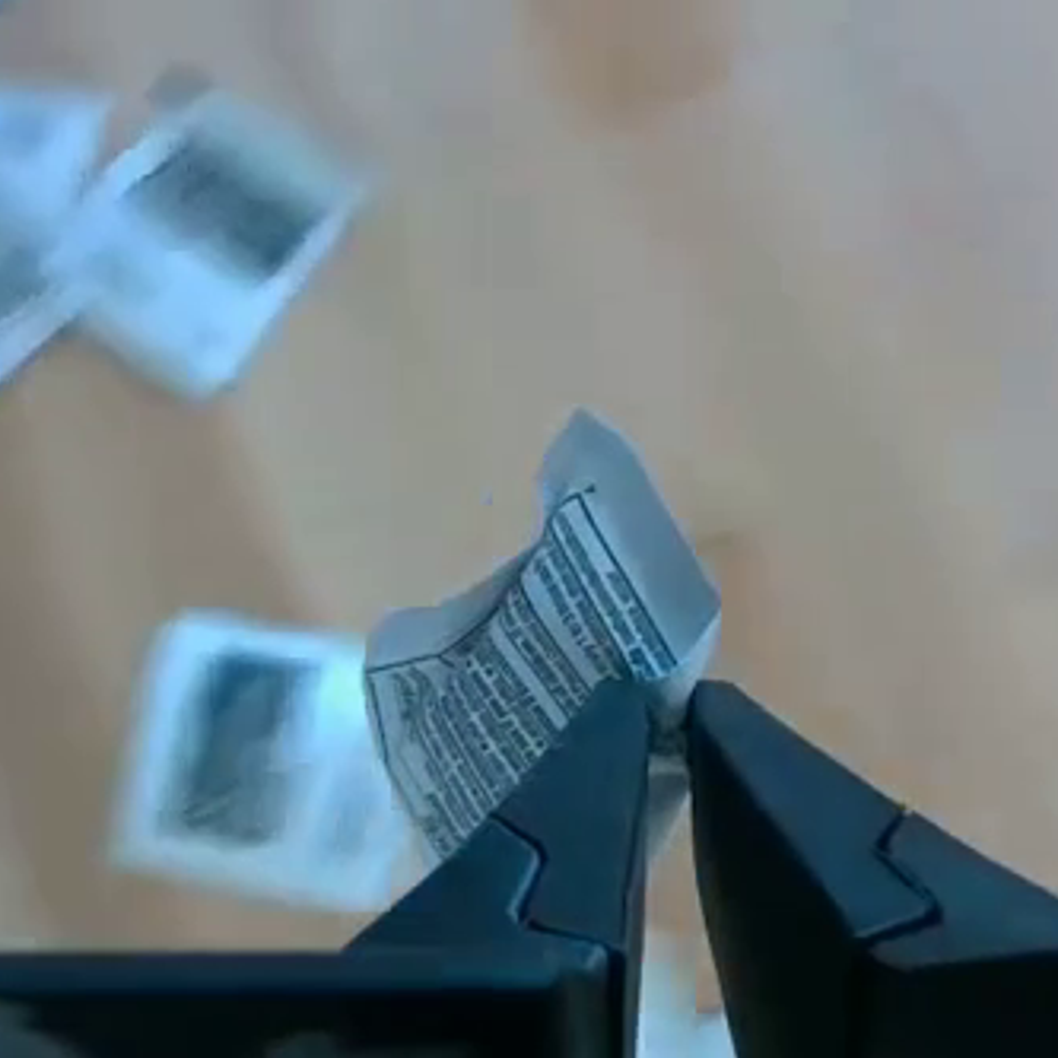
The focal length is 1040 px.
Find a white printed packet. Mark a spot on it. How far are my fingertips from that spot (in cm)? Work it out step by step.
Where the fingertips would meet: pixel (689, 736), depth: about 10.9 cm
White printed packet: pixel (258, 811), depth: about 20.5 cm
Ahead = object depth - fingertip depth = 20.5 - 10.9 = 9.6 cm
Right of the fingertips: about -7.6 cm
Down from the fingertips: about 3.1 cm
Straight-line distance = sqrt(ahead^2 + right^2 + down^2) = sqrt(9.6^2 + (-7.6)^2 + 3.1^2) = 12.6 cm
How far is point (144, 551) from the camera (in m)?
0.216
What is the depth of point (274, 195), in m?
0.227
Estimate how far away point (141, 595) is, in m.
0.214
